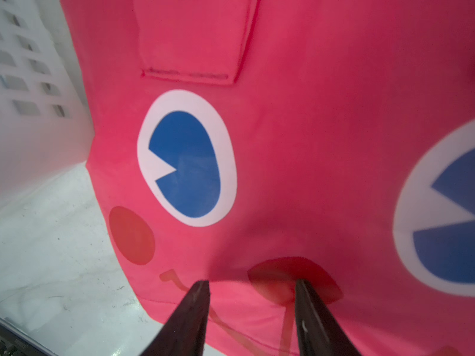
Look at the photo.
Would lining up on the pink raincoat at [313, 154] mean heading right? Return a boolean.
True
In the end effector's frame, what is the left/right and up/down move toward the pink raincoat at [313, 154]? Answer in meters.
right by 0.021, up by 0.062
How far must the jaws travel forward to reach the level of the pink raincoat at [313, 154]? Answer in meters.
0.007
